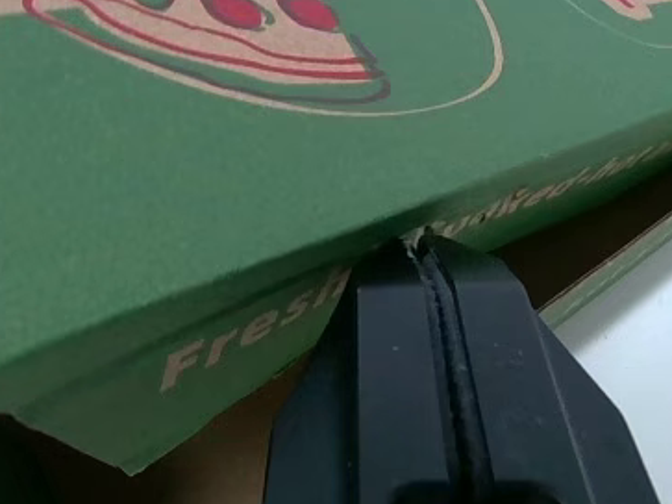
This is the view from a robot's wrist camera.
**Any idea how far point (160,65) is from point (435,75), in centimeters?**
4.0 cm.

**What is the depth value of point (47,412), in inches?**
2.9 in.

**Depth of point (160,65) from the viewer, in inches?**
3.3 in.

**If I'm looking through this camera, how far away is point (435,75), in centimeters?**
10.3 cm.

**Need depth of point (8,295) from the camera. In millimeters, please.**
63 mm.

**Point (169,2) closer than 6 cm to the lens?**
No.

